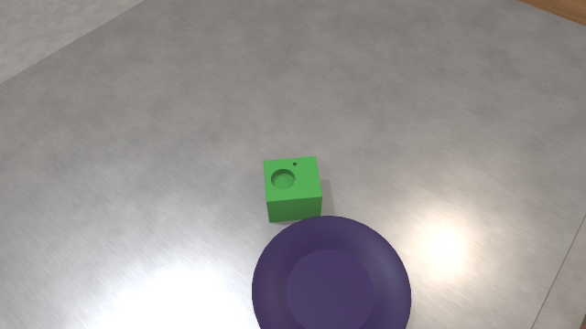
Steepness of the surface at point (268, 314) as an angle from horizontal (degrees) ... 22 deg
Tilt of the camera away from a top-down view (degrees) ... 35 deg
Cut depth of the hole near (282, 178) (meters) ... 0.011 m
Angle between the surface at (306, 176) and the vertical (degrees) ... 90 deg
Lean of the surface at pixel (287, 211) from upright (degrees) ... 0 deg
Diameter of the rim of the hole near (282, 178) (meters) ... 0.030 m
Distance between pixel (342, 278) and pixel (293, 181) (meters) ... 0.130 m
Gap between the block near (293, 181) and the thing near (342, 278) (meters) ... 0.007 m
